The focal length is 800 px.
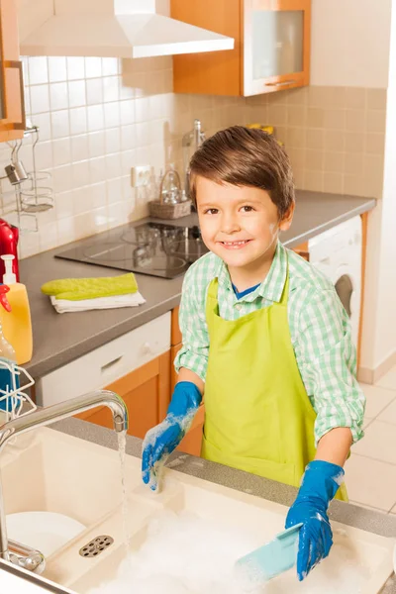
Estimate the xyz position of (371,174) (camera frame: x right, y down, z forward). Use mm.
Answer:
(802, -565, 3711)

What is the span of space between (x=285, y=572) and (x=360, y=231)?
2.60 metres

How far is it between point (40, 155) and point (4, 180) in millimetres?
215

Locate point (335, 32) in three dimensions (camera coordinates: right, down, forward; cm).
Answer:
(62, -120, 364)

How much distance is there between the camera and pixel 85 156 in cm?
305

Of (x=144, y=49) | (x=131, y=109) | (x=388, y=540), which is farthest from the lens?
(x=131, y=109)

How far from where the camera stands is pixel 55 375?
6.86 ft

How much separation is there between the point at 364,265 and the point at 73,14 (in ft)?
6.16

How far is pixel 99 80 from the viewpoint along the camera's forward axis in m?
3.04

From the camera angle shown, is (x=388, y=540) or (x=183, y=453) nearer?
(x=388, y=540)

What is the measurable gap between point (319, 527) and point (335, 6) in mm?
2987

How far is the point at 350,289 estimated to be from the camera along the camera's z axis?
146 inches

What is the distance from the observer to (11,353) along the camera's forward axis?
5.90 feet

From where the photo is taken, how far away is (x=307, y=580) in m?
1.24

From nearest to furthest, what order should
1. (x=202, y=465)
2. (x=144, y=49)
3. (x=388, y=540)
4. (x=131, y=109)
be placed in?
1. (x=388, y=540)
2. (x=202, y=465)
3. (x=144, y=49)
4. (x=131, y=109)

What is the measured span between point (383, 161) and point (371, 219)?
275 mm

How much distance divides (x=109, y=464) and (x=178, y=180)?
2.17 m

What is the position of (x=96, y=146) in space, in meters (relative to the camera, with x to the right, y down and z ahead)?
(-0.39, -0.58, 3.09)

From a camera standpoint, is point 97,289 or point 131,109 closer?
point 97,289

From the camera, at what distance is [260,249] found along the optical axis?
144 cm

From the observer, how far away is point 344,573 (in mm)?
1213

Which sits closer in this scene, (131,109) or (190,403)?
(190,403)

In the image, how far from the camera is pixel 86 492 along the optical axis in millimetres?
1521
